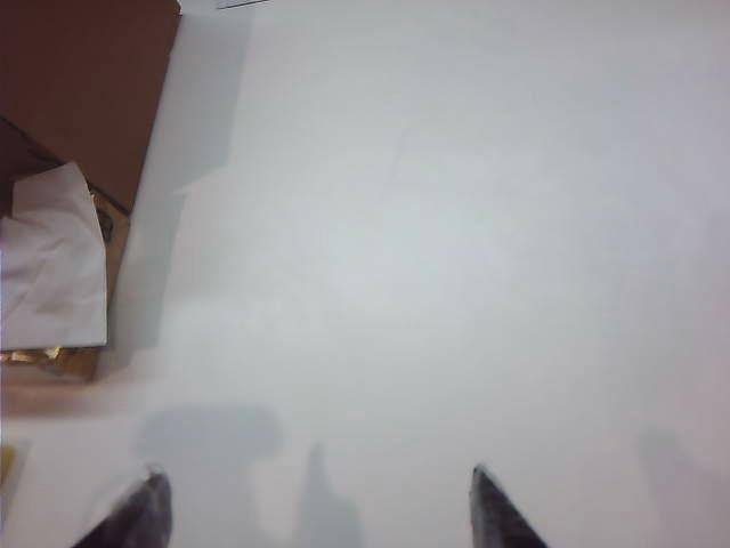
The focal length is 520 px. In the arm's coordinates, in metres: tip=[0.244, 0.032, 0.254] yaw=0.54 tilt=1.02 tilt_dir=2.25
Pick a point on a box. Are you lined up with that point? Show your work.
Box: at (82, 62)
Spot straight below the gripper: (446, 513)
Gap right in the picture: about -0.241 m
Gap up in the picture: about 0.292 m
Picture right, in the arm's axes = (cos(yaw), sin(yaw)) = (cos(0.54), sin(0.54)) = (0.858, 0.514)
Picture up, in the arm's axes = (-sin(yaw), cos(yaw)) = (-0.514, 0.858)
Move = gap right * picture right + gap up * picture up = -0.241 * (0.858, 0.514) + 0.292 * (-0.514, 0.858) = (-0.357, 0.127) m
Target = tip + move = (0.244, 0.032) + (-0.357, 0.127) = (-0.113, 0.159) m
Distance to move = sqrt((-0.357)^2 + 0.127^2) = 0.379 m
Lined up (within 0.02 m)? 0.379 >= 0.02, so no
